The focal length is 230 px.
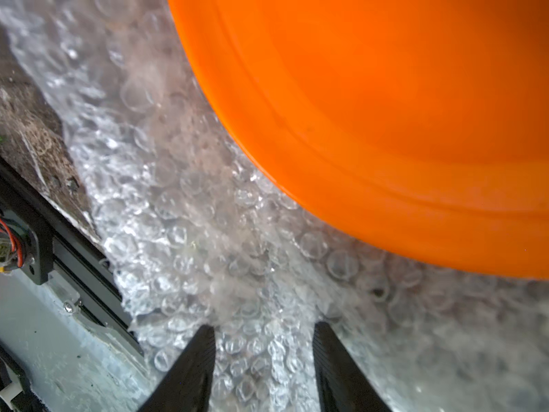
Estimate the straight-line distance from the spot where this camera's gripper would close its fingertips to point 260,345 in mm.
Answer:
31

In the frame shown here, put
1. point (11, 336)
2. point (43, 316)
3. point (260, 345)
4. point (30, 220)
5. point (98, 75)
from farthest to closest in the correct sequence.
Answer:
point (11, 336)
point (43, 316)
point (30, 220)
point (260, 345)
point (98, 75)

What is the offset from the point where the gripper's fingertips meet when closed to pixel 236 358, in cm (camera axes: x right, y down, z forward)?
(-1.7, 2.8, 3.1)

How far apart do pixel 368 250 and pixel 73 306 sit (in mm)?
240

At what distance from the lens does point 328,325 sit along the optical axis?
91 mm

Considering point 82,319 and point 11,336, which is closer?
point 82,319

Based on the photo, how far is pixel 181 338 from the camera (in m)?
0.137

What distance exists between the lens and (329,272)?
0.092m

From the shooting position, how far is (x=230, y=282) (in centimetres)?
11.5

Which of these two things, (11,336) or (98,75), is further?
(11,336)

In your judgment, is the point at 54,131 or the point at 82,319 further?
the point at 82,319

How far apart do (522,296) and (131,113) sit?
0.502 ft

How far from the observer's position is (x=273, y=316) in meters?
0.112

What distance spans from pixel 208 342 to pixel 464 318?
8.9 cm

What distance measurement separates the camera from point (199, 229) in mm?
110

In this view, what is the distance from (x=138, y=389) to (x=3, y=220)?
167 mm

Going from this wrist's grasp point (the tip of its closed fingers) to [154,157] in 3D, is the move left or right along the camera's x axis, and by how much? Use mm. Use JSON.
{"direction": "left", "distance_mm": 51}

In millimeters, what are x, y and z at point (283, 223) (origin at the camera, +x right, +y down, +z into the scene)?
(3, 6, 92)

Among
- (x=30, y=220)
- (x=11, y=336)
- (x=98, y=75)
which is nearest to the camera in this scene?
(x=98, y=75)

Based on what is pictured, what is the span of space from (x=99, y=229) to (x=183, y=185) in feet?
0.255

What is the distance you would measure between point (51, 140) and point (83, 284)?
0.367 feet

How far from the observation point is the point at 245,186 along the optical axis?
0.092 meters

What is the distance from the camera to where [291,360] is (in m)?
0.116

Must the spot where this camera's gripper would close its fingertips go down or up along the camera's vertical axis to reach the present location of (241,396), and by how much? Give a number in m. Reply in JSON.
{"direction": "down", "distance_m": 0.049}

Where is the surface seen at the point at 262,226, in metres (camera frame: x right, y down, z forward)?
(-0.005, 0.008, 0.096)

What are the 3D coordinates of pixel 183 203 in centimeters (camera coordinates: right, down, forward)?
(-4.3, -0.1, 10.8)

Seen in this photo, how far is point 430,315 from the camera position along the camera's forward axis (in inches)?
3.29
